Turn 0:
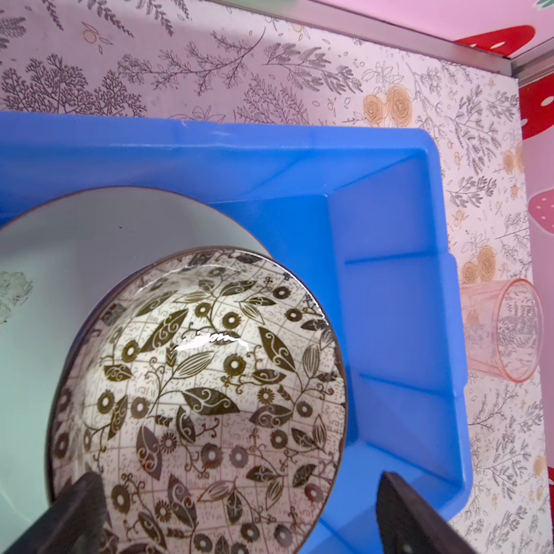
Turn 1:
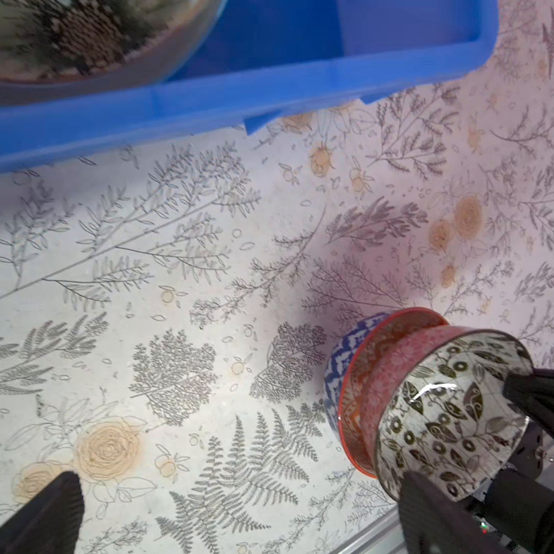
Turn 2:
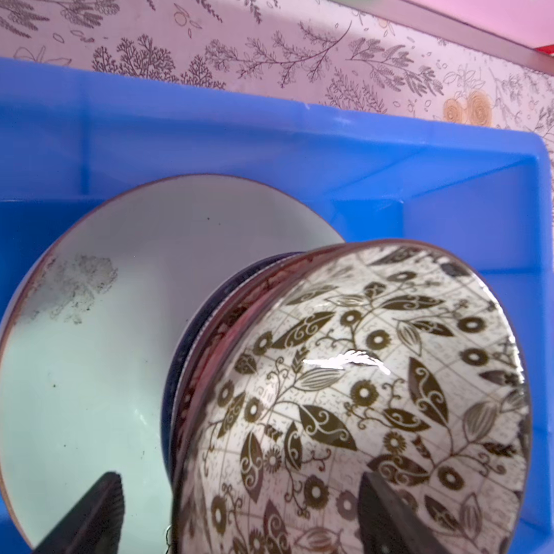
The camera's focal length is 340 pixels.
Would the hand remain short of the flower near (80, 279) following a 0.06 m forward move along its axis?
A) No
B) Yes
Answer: B)
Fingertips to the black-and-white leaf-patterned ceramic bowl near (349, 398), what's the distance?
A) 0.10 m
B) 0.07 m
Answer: B)
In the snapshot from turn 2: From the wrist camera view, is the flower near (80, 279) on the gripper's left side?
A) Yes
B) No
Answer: A)
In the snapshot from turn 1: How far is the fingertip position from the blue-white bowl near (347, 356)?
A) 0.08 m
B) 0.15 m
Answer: B)
